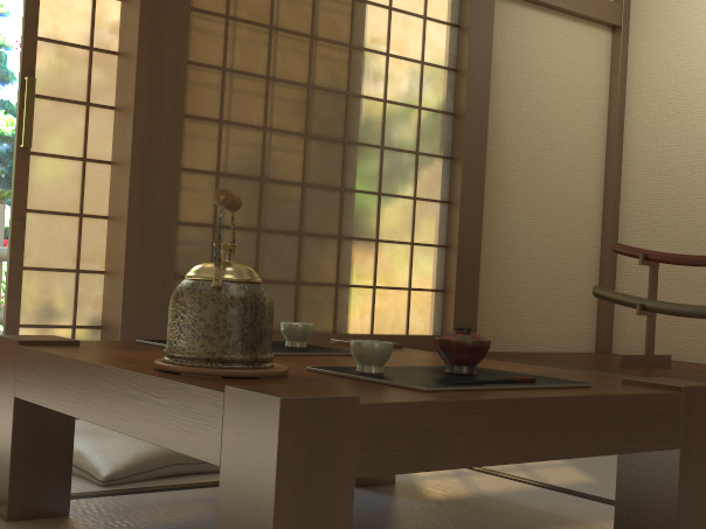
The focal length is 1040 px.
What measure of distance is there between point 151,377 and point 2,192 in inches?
197

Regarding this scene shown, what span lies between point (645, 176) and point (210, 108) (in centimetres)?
304

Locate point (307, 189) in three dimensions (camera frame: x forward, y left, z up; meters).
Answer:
(5.25, 0.23, 0.38)

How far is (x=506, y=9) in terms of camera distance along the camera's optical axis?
20.1ft

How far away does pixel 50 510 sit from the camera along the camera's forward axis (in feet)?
6.62

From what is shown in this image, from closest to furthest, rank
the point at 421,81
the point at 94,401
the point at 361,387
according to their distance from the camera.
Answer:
the point at 361,387 < the point at 94,401 < the point at 421,81

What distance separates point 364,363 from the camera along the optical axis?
1.76m

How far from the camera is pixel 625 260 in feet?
21.9

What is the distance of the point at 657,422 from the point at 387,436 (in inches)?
24.2

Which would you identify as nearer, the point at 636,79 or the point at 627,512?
the point at 627,512

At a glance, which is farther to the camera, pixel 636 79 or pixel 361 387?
pixel 636 79

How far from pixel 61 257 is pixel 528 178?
297cm

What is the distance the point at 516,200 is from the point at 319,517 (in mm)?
5031

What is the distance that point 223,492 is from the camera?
4.53ft

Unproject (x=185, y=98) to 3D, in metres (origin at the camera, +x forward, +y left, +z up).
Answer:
(4.78, 0.78, 0.77)

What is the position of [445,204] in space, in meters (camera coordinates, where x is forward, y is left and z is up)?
(5.87, -0.52, 0.34)

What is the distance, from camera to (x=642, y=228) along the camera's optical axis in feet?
21.6

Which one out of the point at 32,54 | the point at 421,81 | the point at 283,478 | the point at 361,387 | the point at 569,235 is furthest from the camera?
the point at 569,235

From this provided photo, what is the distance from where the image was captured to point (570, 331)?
657 cm

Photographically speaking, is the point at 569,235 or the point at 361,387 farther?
the point at 569,235

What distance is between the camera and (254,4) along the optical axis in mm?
5015

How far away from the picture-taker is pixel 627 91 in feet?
22.1

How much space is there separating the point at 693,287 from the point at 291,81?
2.80 metres
